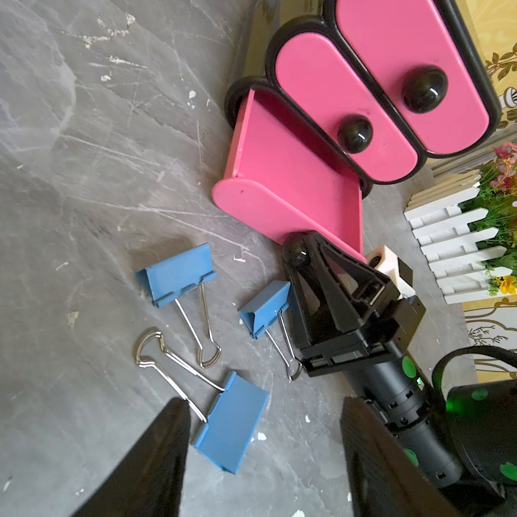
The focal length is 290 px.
<question>Measuring in pixels up from the bottom edge of the photo, is the blue binder clip at pixel x=232, y=421 at a lesser height than the knob at pixel x=424, y=87?</question>
<answer>Yes</answer>
<question>If the blue binder clip at pixel x=232, y=421 should be pushed toward the knob at pixel x=424, y=87, do the fingers go on its left or right side in the camera image?</question>
<answer>Left</answer>
<question>For someone standing across from the camera and looking straight back at it, is the blue binder clip at pixel x=232, y=421 to the right or left of the knob at pixel x=424, y=87?</question>
<answer>Right</answer>
<question>If this image loads line by line from the top down, which of the knob at pixel x=424, y=87 or the blue binder clip at pixel x=232, y=421 appears on screen first?</question>
<answer>The knob</answer>
